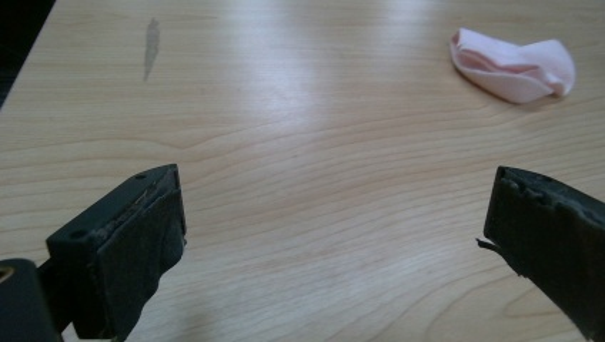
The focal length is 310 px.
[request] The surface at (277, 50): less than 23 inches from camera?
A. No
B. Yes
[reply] B.
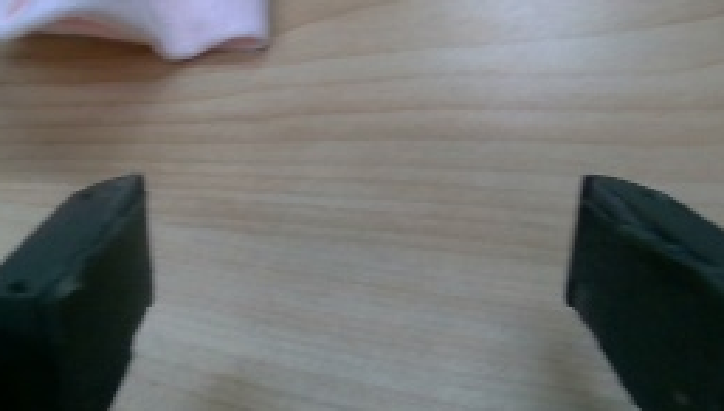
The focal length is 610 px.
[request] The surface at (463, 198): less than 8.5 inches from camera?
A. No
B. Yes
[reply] B.
